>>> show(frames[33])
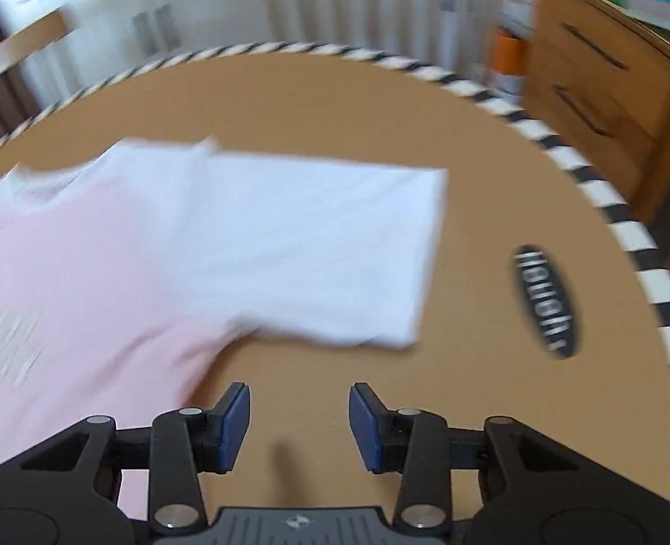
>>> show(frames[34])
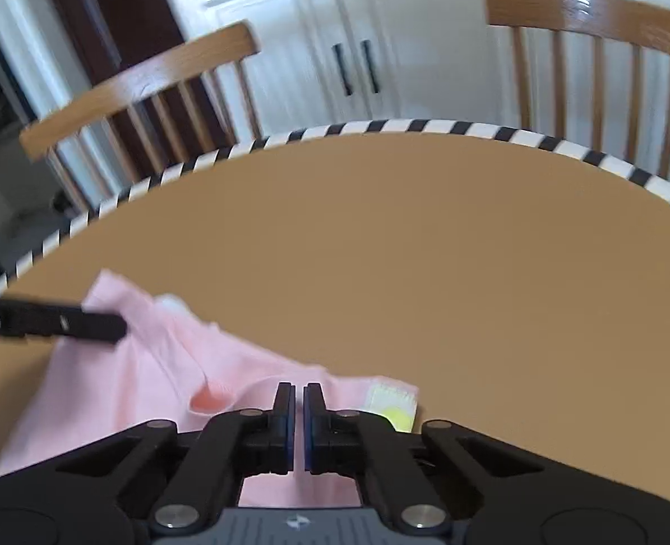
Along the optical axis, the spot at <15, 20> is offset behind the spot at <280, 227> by 108 centimetres.
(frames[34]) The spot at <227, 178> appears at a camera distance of 42 centimetres.
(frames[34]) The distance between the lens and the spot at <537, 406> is 18 centimetres.
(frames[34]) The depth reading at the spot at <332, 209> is 33 centimetres.
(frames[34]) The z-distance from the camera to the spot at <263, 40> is 97 centimetres.
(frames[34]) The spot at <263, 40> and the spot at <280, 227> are 87 centimetres apart.
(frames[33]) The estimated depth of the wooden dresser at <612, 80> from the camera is 57 centimetres.
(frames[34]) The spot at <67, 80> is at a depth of 167 centimetres.
